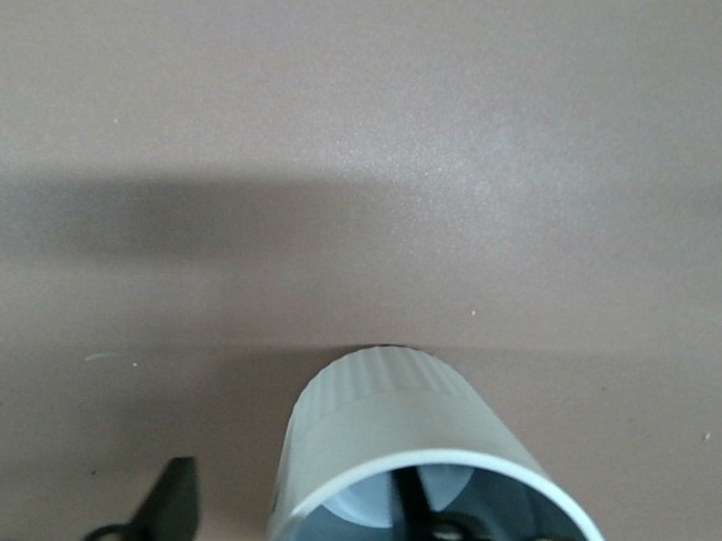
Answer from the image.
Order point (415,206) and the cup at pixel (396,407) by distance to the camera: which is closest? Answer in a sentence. Between the cup at pixel (396,407) and point (415,206), the nearer to the camera turns out to be the cup at pixel (396,407).
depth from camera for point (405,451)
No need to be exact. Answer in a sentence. The distance from the camera to point (405,451) is 12 centimetres.
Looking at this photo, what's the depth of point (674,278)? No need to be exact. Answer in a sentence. Seen from the camera, point (674,278) lies at a depth of 21 centimetres.
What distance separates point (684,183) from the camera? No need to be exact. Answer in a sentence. Point (684,183) lies at roughly 20 centimetres from the camera.
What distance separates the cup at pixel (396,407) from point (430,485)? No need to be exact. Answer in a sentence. A straight line from the cup at pixel (396,407) to point (430,485) would be 8 centimetres long.
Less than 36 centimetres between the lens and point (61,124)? yes
